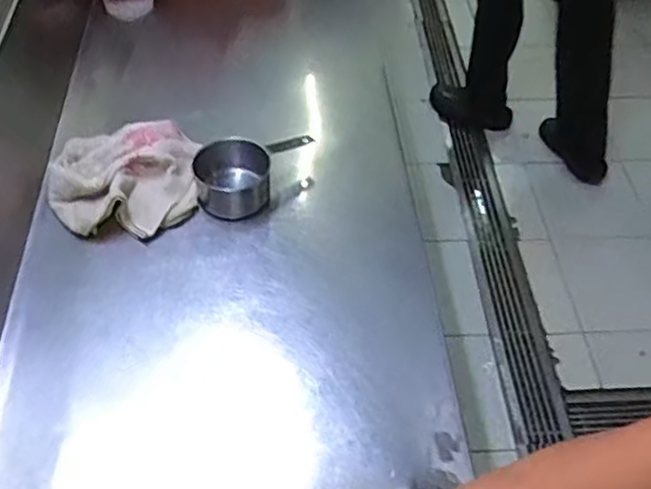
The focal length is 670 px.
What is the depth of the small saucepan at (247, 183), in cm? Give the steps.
Edge pixels: (201, 206), (313, 138)
Physical size ≈ 14.6 cm
Apparent size = √((313 - 201)² + (206 - 138)²) = 131 px
Depth = focal length × physical size / apparent size = 670 × 14.6 / 131 = 74.7 cm
